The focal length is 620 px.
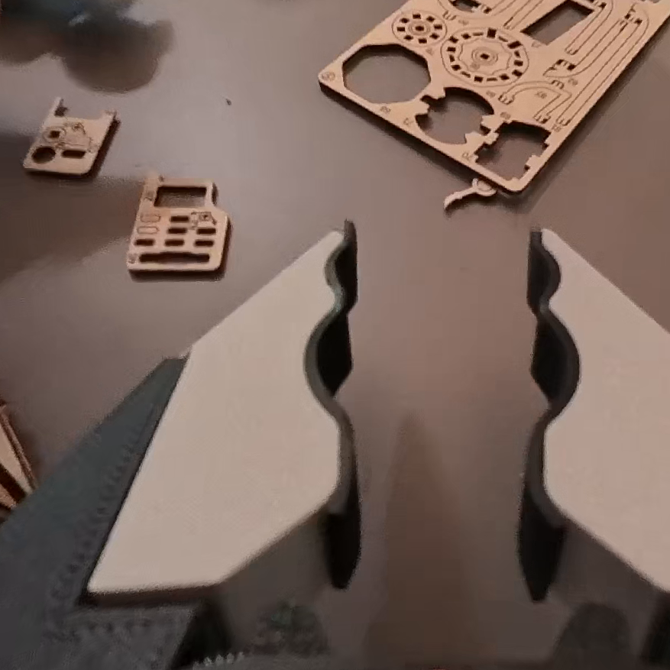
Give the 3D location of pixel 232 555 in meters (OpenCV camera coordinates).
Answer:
(-0.010, 0.023, 0.071)

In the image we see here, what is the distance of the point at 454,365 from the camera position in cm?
18.1

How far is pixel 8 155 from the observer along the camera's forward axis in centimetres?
22.8

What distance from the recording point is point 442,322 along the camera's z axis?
0.613 feet

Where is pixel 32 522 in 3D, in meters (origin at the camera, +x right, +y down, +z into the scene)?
(-0.032, 0.020, 0.078)

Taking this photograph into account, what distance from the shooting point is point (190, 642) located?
0.065m

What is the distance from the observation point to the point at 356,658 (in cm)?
15.4

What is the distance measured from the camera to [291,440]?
83 mm

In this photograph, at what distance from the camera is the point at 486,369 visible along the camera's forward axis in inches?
7.05

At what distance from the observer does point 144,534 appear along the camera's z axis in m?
0.075

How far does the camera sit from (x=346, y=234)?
0.130 meters

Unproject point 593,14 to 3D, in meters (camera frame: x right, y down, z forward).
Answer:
(0.109, -0.135, 0.233)
